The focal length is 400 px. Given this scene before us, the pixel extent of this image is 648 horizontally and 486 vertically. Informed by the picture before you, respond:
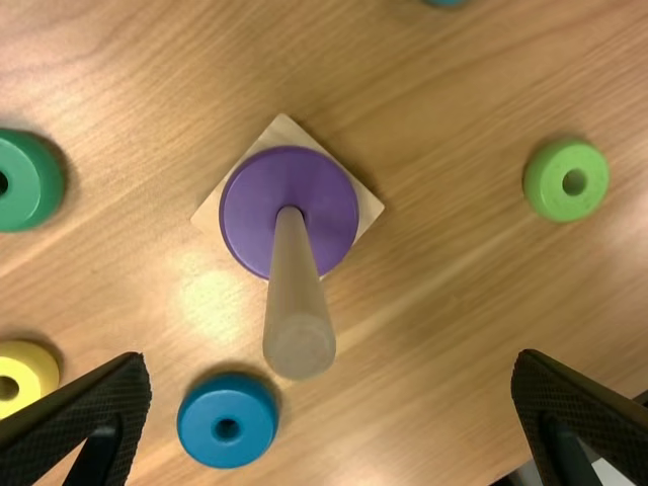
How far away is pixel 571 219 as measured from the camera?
25.7cm

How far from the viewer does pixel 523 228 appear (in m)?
0.277

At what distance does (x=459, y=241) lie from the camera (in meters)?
0.273

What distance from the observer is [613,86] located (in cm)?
26.2

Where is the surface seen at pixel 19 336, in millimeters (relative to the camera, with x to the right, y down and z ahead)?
(-197, 61, 251)

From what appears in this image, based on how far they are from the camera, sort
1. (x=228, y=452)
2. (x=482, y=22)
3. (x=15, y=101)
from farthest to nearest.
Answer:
(x=228, y=452) > (x=482, y=22) > (x=15, y=101)

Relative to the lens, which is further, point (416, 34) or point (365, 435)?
point (365, 435)

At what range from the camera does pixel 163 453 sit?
28.3 cm

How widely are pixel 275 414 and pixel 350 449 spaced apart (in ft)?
0.232

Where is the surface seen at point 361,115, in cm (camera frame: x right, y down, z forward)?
(2.1, -7.8, 24.6)

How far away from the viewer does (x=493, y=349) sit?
296mm

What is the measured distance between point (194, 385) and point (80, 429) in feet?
0.755

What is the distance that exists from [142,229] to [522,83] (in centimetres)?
26.0

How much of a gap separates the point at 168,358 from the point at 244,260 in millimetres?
107

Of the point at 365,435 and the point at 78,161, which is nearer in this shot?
the point at 78,161

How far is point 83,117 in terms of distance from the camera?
22.7 cm

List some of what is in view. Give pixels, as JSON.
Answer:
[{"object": "dark green ring", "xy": [28, 183]}, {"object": "upright peg", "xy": [300, 304]}]

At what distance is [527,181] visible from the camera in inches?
10.25
